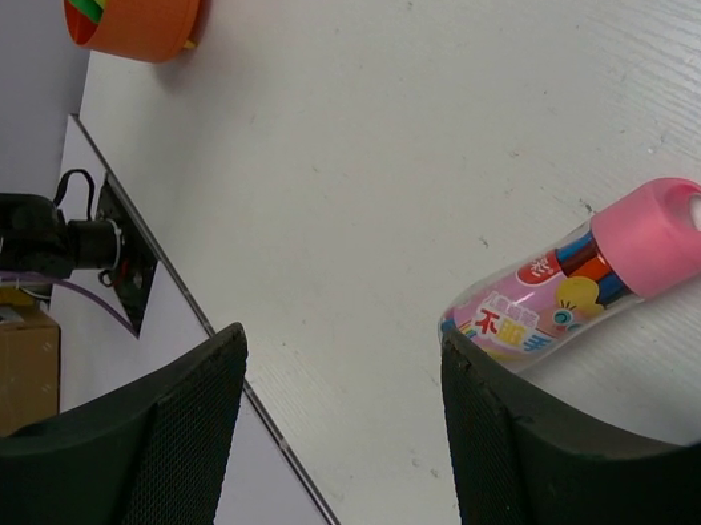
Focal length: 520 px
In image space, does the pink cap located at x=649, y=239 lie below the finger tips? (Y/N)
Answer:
N
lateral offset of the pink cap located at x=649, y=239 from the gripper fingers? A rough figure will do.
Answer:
right by 5 inches
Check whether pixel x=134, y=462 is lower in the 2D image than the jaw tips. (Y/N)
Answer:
Y
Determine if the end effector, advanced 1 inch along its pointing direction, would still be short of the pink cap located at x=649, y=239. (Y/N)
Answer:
Y
